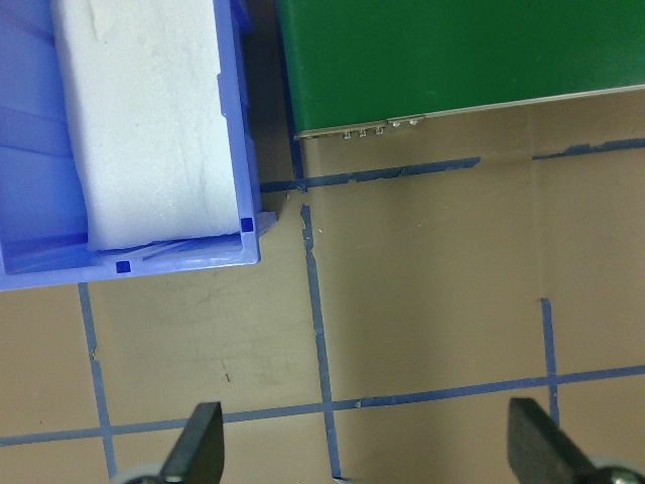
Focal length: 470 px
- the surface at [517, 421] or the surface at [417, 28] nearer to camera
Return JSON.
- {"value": "surface at [517, 421]"}
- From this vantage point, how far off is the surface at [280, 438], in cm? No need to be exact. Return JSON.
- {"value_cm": 50}
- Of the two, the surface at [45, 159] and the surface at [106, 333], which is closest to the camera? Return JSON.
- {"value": "surface at [45, 159]"}
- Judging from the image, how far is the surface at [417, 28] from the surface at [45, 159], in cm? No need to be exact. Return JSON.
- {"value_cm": 34}
